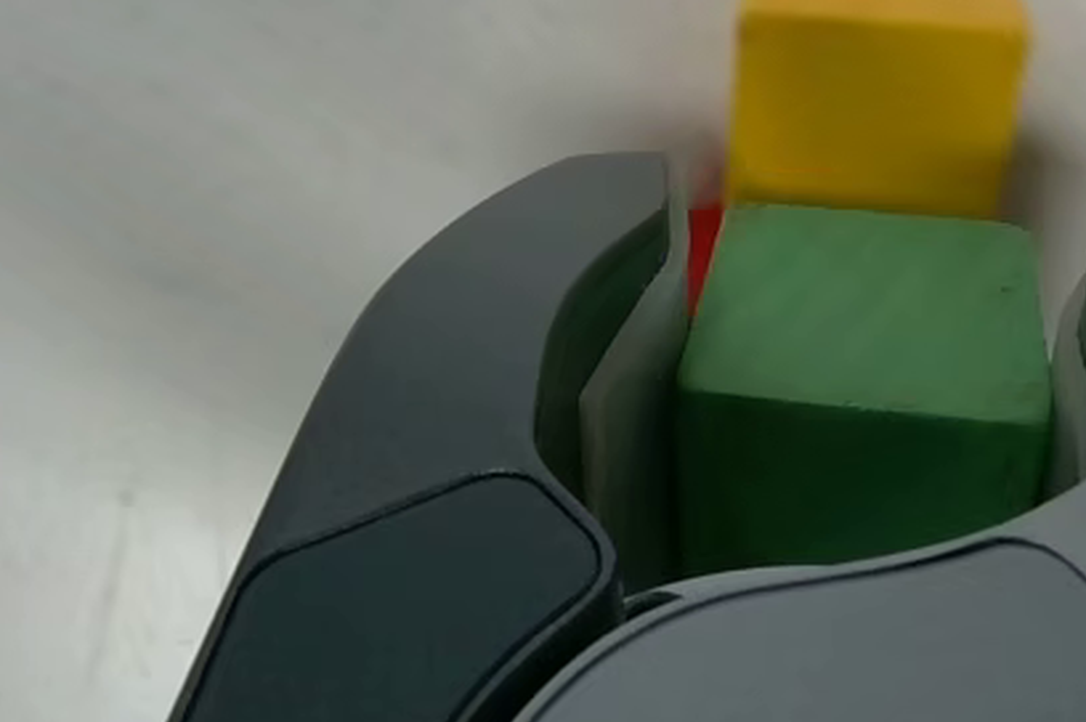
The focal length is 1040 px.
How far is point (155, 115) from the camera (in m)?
0.208
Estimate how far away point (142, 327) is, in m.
0.242
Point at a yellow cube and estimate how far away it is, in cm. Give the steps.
Pixel: (882, 49)
Edge pixels: (738, 63), (1019, 85)
Size in the image = sqrt((1019 - 738)^2 + (85 - 63)^2) = 282 px
Actual size: about 3.6 cm
Depth = focal length * actual size / size in the image = 1040 * 3.6 / 282 = 13.3 cm
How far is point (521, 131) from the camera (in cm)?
19.8
